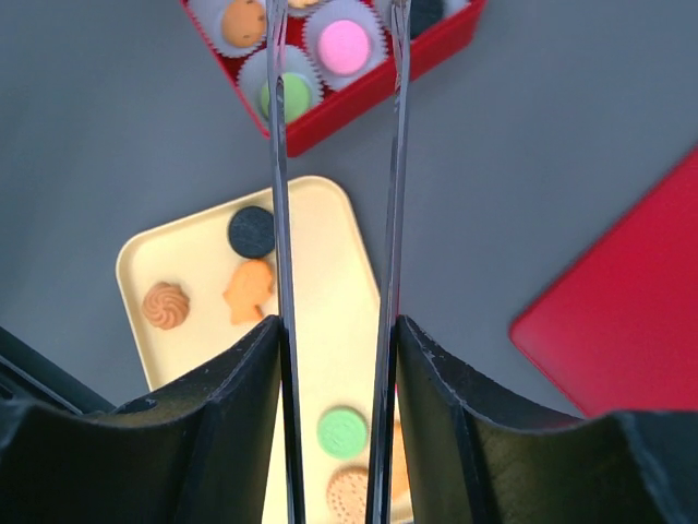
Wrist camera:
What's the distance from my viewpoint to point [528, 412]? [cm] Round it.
It's about 7 centimetres away.
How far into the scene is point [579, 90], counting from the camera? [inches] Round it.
14 inches or so.
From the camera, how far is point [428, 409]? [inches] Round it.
Depth: 4 inches.
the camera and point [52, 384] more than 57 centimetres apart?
no
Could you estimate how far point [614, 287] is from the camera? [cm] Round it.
Roughly 35 centimetres.
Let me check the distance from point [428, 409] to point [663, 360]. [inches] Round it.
Estimated: 14 inches.
